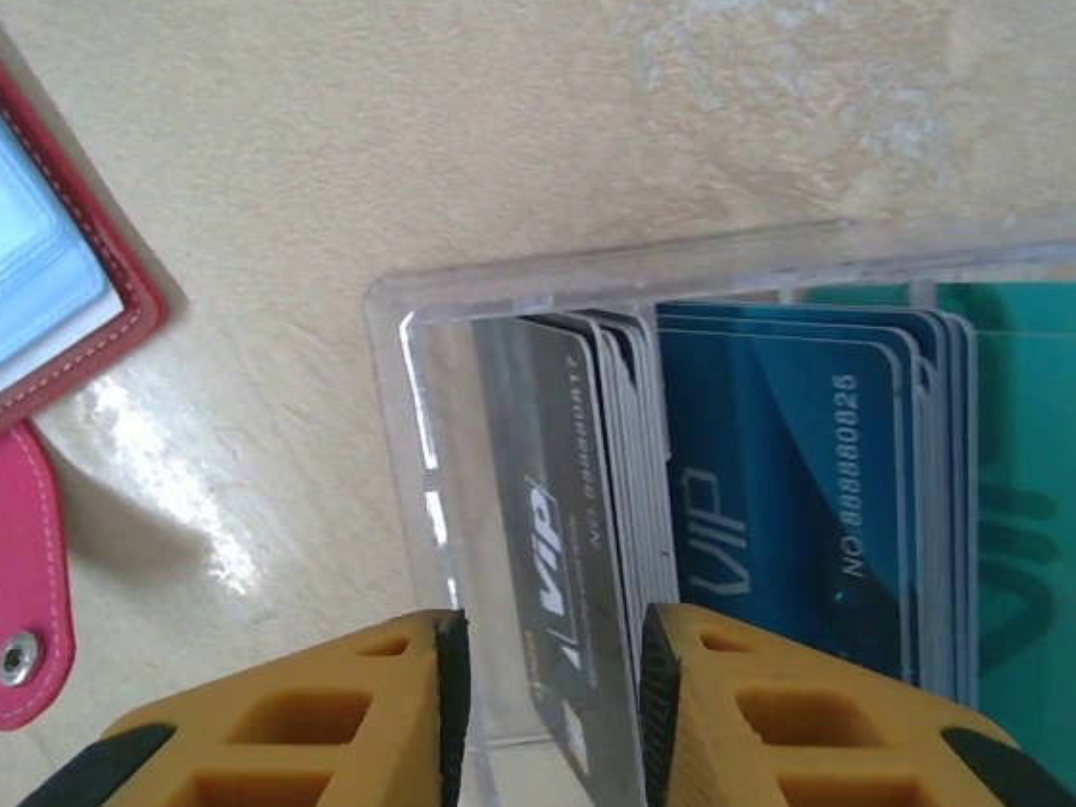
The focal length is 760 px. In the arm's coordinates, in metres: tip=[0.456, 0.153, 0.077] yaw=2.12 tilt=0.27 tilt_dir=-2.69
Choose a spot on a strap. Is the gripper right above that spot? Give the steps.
Strap: pixel (16, 563)
Going straight down, the gripper lands at: (553, 565)
Gap right in the picture ≈ -0.107 m
Gap up in the picture ≈ -0.016 m
Picture right, in the arm's axes = (cos(yaw), sin(yaw)) = (cos(2.12), sin(2.12)) = (-0.522, 0.853)
Picture up, in the arm's axes = (-sin(yaw), cos(yaw)) = (-0.853, -0.522)
Move = gap right · picture right + gap up · picture up = -0.107 · (-0.522, 0.853) + (-0.016) · (-0.853, -0.522) = (0.070, -0.083) m
Target = tip + move = (0.456, 0.153) + (0.070, -0.083) = (0.526, 0.070) m
Distance to move = √(0.070² + (-0.083)²) = 0.109 m
Lined up (within 0.02 m)? 0.109 ≥ 0.02, so no
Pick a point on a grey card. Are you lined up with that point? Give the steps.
Grey card: pixel (565, 467)
Going straight down, the gripper lands at: (553, 565)
Gap right in the picture ≈ 0.002 m
Gap up in the picture ≈ 0.016 m
Picture right, in the arm's axes = (cos(yaw), sin(yaw)) = (cos(2.12), sin(2.12)) = (-0.522, 0.853)
Picture up, in the arm's axes = (-sin(yaw), cos(yaw)) = (-0.853, -0.522)
Move = gap right · picture right + gap up · picture up = 0.002 · (-0.522, 0.853) + 0.016 · (-0.853, -0.522) = (-0.015, -0.007) m
Target = tip + move = (0.456, 0.153) + (-0.015, -0.007) = (0.441, 0.146) m
Distance to move = √((-0.015)² + (-0.007)²) = 0.017 m
Lined up (within 0.02 m)? 0.017 < 0.02, so yes
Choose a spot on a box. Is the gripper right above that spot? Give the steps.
Box: pixel (398, 308)
Going straight down, the gripper lands at: (553, 565)
Gap right in the picture ≈ -0.030 m
Gap up in the picture ≈ 0.034 m
Picture right, in the arm's axes = (cos(yaw), sin(yaw)) = (cos(2.12), sin(2.12)) = (-0.522, 0.853)
Picture up, in the arm's axes = (-sin(yaw), cos(yaw)) = (-0.853, -0.522)
Move = gap right · picture right + gap up · picture up = -0.030 · (-0.522, 0.853) + 0.034 · (-0.853, -0.522) = (-0.013, -0.043) m
Target = tip + move = (0.456, 0.153) + (-0.013, -0.043) = (0.443, 0.110) m
Distance to move = √((-0.013)² + (-0.043)²) = 0.045 m
Lined up (within 0.02 m)? 0.045 ≥ 0.02, so no
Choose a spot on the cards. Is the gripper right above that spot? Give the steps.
Cards: pixel (786, 489)
Going straight down, the gripper lands at: (553, 565)
Gap right in the picture ≈ 0.032 m
Gap up in the picture ≈ 0.016 m
Picture right, in the arm's axes = (cos(yaw), sin(yaw)) = (cos(2.12), sin(2.12)) = (-0.522, 0.853)
Picture up, in the arm's axes = (-sin(yaw), cos(yaw)) = (-0.853, -0.522)
Move = gap right · picture right + gap up · picture up = 0.032 · (-0.522, 0.853) + 0.016 · (-0.853, -0.522) = (-0.030, 0.019) m
Target = tip + move = (0.456, 0.153) + (-0.030, 0.019) = (0.426, 0.172) m
Distance to move = √((-0.030)² + 0.019²) = 0.036 m
Lined up (within 0.02 m)? 0.036 ≥ 0.02, so no
